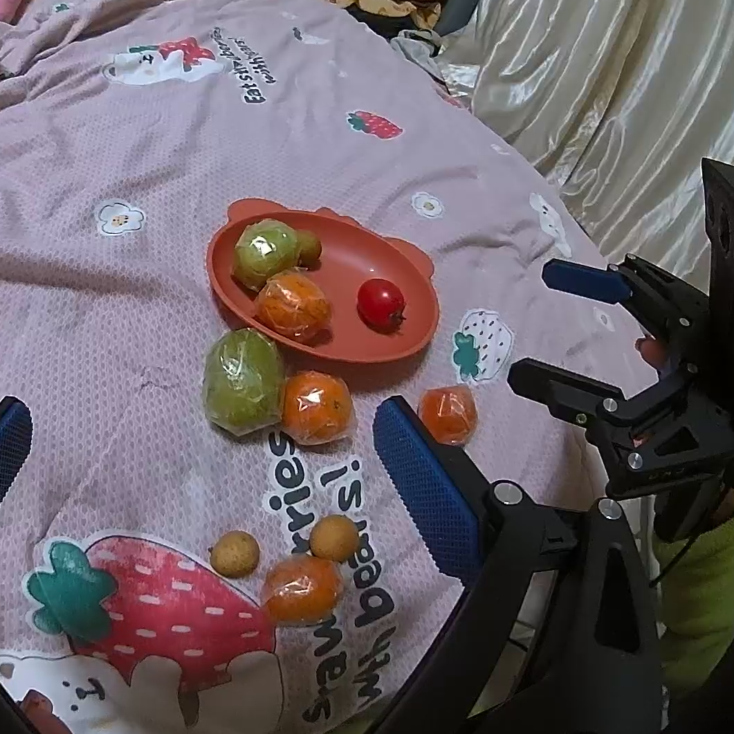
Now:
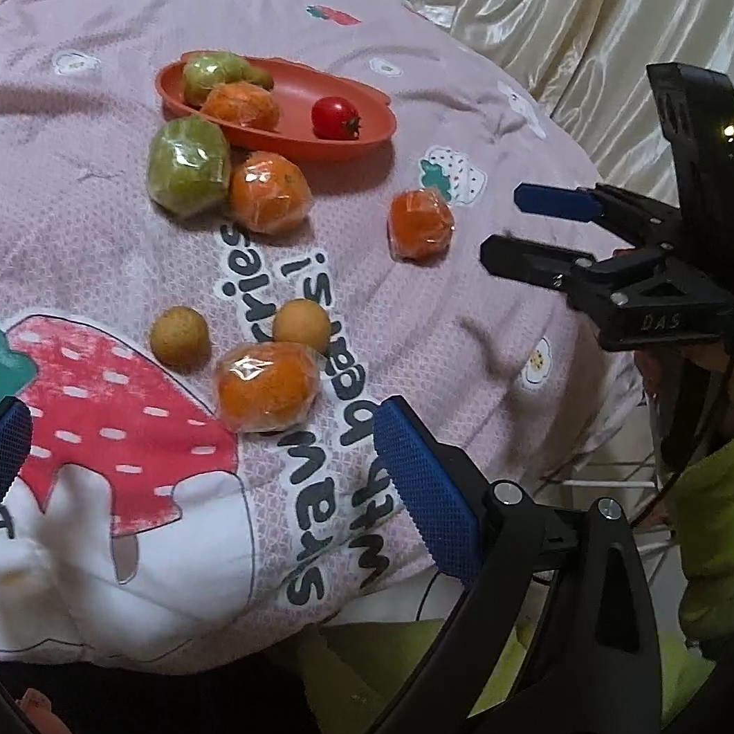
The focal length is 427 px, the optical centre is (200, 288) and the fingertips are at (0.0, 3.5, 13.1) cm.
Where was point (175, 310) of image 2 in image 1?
[233, 537]
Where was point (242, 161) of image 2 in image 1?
[293, 375]
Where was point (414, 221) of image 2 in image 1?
[442, 424]
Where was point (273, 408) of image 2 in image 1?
[308, 617]
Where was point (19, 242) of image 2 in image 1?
[89, 472]
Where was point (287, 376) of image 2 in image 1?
[322, 597]
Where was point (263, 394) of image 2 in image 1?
[302, 610]
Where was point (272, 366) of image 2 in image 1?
[312, 591]
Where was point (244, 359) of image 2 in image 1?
[289, 583]
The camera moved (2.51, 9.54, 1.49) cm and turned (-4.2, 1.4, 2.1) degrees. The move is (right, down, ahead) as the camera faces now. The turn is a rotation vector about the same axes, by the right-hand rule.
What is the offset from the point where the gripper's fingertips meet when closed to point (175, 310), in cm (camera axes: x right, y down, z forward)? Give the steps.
Same point in image 1: (233, 537)
Lens distortion: too large to triangulate
Estimated depth ~ 16.9 cm
Right of the camera = (x - centre x) * depth / focal length = (175 - 200) * 16.9 / 427 = -1.0 cm
Down from the camera = (y - centre y) * depth / focal length = (310 - 288) * 16.9 / 427 = 0.9 cm
From the fingertips = (right, down, depth) - fingertips = (-1.0, 0.9, 16.9) - (0.0, 3.5, 13.1) = (-1.0, -2.6, 3.8) cm
Is that point where the fingertips would close? no
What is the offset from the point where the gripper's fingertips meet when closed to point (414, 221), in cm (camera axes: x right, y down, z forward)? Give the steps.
Same point in image 1: (442, 424)
Lens distortion: too large to triangulate
Estimated depth ~ 20.7 cm
Right of the camera ~ 11.5 cm
Down from the camera ~ -3.6 cm
From the fingertips = (right, down, depth) - fingertips = (11.5, -3.6, 20.7) - (0.0, 3.5, 13.1) = (11.5, -7.1, 7.6) cm
Is that point where the fingertips would close? no
